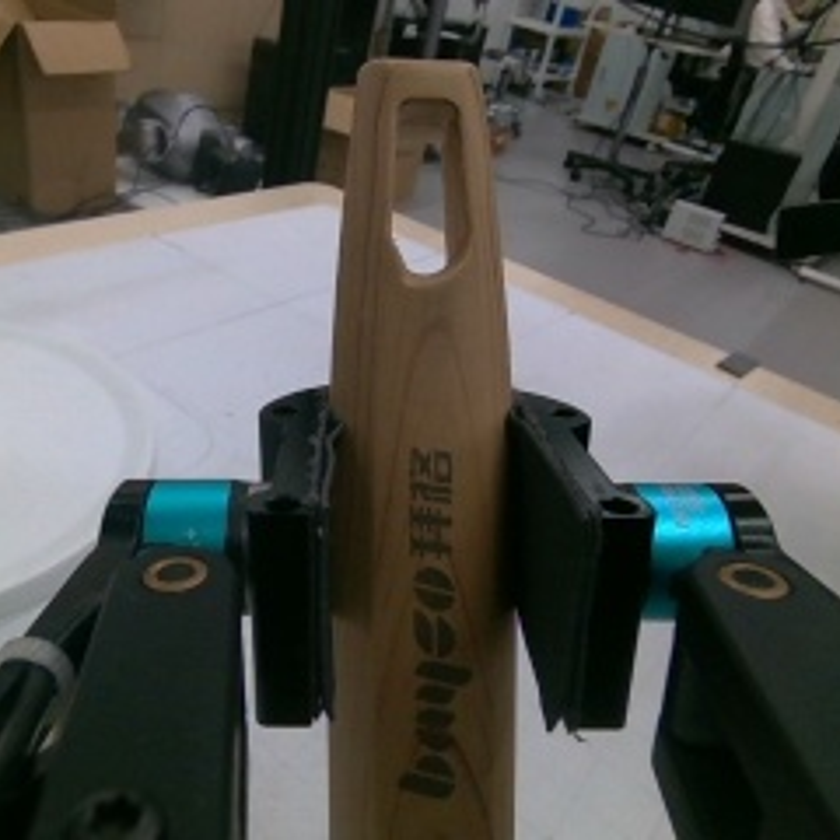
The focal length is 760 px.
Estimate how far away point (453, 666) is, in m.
0.079
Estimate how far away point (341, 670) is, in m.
0.083
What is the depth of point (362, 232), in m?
0.082
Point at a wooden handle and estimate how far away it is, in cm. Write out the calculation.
Pixel: (421, 610)
Edges: (341, 449), (505, 449)
Apparent size = 505 - 341 = 164 px
Physical size: about 1.8 cm
Distance = focal length * physical size / apparent size = 760 * 1.8 / 164 = 8.3 cm
